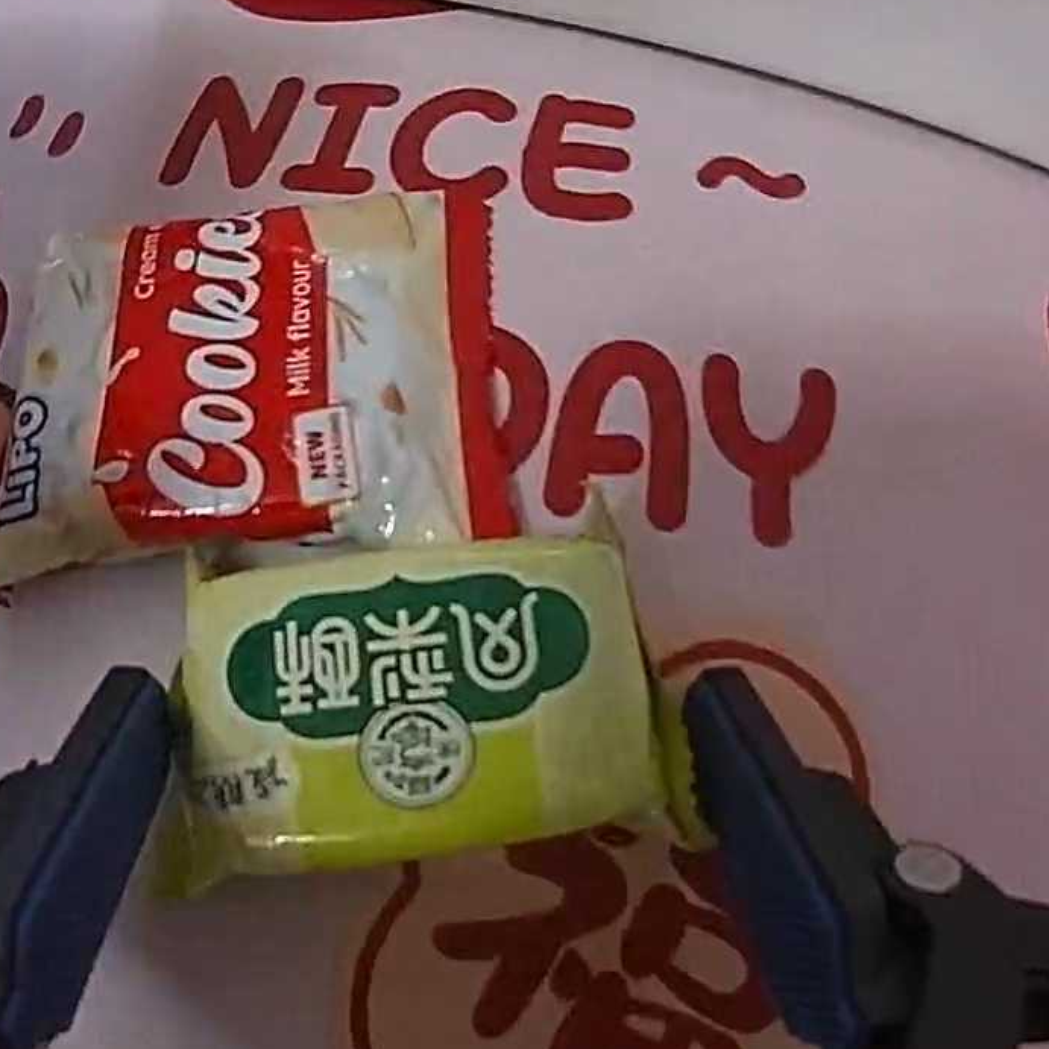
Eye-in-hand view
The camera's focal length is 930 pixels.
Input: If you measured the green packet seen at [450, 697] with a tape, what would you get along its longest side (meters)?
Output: 0.059 m end to end.
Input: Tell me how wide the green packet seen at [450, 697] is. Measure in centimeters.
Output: Around 3.8 cm, I'd say.
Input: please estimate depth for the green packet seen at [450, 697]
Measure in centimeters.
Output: Estimated at 10.9 cm.
